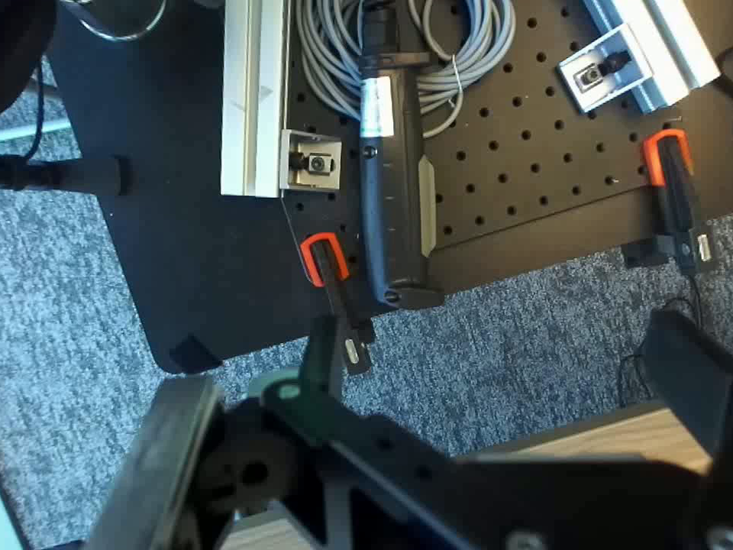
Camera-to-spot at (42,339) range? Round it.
50 in.
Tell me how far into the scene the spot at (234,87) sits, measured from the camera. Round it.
16 in.
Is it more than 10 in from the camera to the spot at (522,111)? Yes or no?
Yes.
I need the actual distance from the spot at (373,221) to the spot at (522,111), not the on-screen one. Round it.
6 in.
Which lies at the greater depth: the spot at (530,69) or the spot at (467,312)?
The spot at (467,312).
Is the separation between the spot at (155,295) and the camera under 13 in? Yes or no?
No.
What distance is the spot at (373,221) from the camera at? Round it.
16 in.
